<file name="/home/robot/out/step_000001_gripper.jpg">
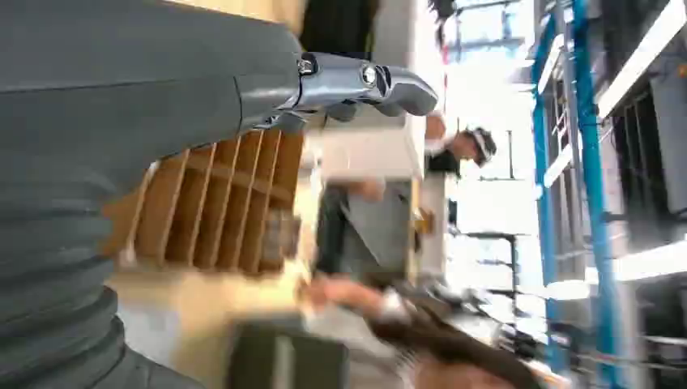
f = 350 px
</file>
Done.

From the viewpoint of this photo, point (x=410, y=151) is 67.2 cm away.
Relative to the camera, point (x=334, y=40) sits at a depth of 75.5 cm.
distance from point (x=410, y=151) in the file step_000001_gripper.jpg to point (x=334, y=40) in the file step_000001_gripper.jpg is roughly 30.7 cm
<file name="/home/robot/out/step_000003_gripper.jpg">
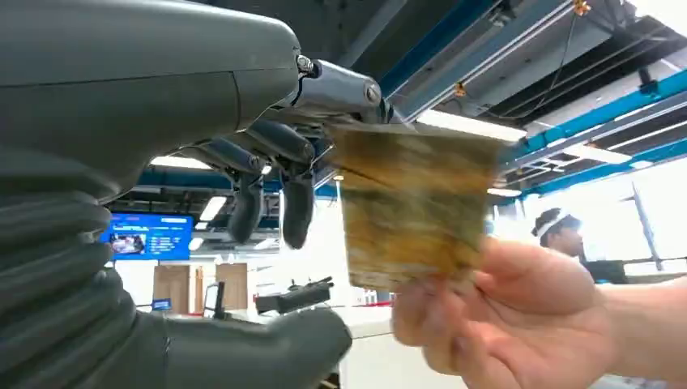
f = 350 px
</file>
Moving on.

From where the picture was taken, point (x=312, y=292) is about 77.2 cm away.
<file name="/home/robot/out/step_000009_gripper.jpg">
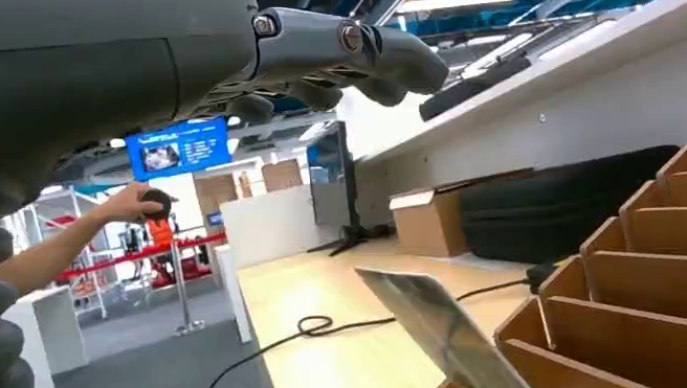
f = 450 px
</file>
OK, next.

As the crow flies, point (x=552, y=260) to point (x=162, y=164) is 492.9 cm.
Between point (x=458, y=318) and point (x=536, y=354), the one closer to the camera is point (x=458, y=318).
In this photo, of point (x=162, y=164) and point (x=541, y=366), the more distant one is point (x=162, y=164).
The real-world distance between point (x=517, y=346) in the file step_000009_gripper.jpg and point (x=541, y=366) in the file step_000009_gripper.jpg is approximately 1.0 cm.
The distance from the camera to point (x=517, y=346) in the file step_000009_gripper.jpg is 14.4 cm.
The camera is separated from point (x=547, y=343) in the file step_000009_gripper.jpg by 16.2 cm.
